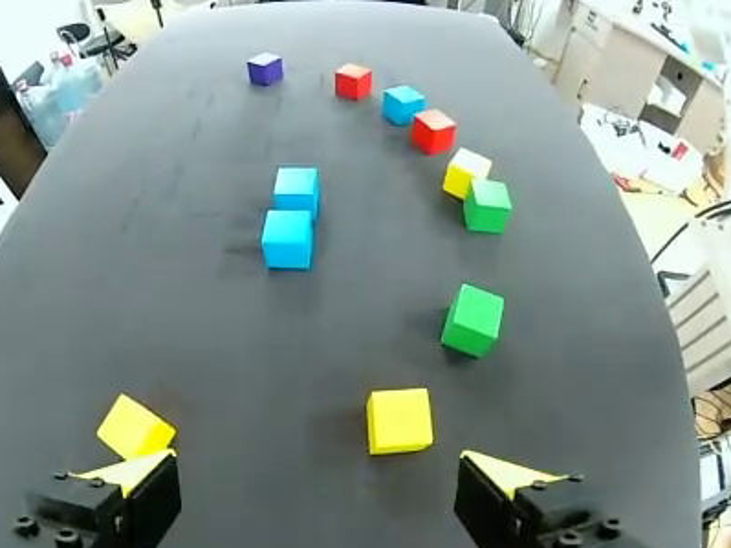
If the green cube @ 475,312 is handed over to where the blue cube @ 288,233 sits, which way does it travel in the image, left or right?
left

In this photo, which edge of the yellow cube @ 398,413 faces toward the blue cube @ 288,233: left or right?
left

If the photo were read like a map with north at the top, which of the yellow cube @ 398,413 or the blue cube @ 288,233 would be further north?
the blue cube

